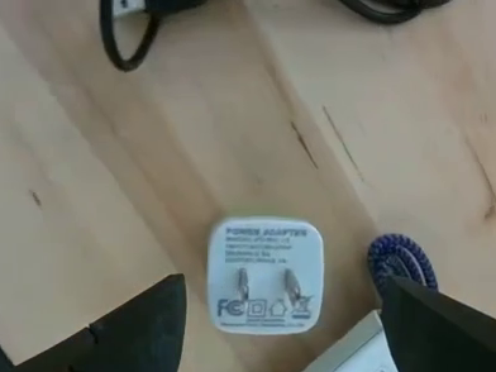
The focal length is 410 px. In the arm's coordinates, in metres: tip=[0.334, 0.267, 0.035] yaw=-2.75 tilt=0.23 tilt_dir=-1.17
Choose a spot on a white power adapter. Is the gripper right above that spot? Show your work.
White power adapter: at (266, 275)
Going straight down, the gripper lands at: (285, 271)
Gap right in the image ≈ -0.006 m
Gap up in the image ≈ -0.002 m
Image right, in the arm's axes = (cos(yaw), sin(yaw)) = (cos(-2.75), sin(-2.75)) = (-0.924, -0.382)
Image up, in the arm's axes = (-sin(yaw), cos(yaw)) = (0.382, -0.924)
Move = gap right × image right + gap up × image up = -0.006 × (-0.924, -0.382) + (-0.002) × (0.382, -0.924) = (0.005, 0.004) m
Target = tip + move = (0.334, 0.267) + (0.005, 0.004) = (0.339, 0.271) m
Distance to move = √(0.005² + 0.004²) = 0.006 m
Lined up (within 0.02 m)? 0.006 < 0.02, so yes
